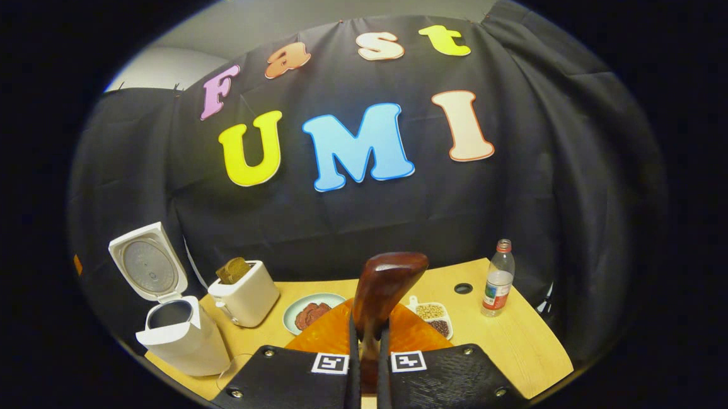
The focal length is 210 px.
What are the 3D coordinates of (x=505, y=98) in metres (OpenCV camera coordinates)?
(0.532, -0.466, 0.518)

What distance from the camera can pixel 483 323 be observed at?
13.04 inches

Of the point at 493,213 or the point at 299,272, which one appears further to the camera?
the point at 299,272

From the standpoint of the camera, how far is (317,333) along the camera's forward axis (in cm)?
8.6

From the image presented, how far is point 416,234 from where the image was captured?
0.70m

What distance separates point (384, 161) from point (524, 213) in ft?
1.81

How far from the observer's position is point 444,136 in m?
0.63

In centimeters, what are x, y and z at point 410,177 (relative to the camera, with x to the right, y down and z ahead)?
(15.7, -10.6, 67.5)

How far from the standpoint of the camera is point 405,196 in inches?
27.08

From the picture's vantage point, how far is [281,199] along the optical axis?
2.500 feet

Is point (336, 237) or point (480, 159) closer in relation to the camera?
point (480, 159)

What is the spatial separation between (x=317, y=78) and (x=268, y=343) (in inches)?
41.90

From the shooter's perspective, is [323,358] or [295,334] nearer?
[323,358]

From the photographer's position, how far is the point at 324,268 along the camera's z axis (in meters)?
0.80

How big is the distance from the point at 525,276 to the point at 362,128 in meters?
0.88

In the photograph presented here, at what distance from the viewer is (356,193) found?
2.356 feet

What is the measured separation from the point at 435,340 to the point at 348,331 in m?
0.05

